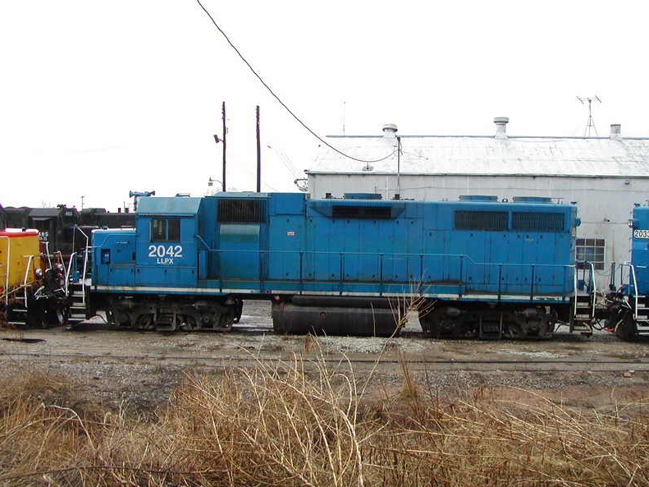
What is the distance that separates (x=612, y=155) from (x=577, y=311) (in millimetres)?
16124

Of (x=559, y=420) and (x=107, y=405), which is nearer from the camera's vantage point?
(x=559, y=420)

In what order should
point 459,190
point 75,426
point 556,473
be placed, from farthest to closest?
point 459,190 → point 75,426 → point 556,473

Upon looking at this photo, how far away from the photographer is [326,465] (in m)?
3.66

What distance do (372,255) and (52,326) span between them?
8.18 metres

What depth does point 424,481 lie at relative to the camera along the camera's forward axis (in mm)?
3782

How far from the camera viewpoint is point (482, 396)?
253 inches

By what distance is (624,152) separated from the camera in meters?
25.6

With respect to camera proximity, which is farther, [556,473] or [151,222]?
[151,222]

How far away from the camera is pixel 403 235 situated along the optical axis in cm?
1293

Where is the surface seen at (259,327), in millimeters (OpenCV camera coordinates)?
(-1635, 2111, 13979)

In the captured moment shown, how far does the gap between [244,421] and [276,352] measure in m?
6.14

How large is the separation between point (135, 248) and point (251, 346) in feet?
13.4

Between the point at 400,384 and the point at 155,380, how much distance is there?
3.62 meters

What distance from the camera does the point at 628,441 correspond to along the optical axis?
12.8 feet

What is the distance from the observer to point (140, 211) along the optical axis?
12.8 m

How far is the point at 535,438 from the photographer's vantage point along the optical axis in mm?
3832

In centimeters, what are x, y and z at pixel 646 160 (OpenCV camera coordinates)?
(1434, -369, 2467)

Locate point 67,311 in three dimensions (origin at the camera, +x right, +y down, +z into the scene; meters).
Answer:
(-6.19, 1.64, 13.36)

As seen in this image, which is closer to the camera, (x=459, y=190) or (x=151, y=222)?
(x=151, y=222)

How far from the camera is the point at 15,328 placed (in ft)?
43.5

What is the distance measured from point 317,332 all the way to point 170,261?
376 centimetres

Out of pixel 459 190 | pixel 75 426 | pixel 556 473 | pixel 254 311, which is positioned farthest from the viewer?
pixel 459 190
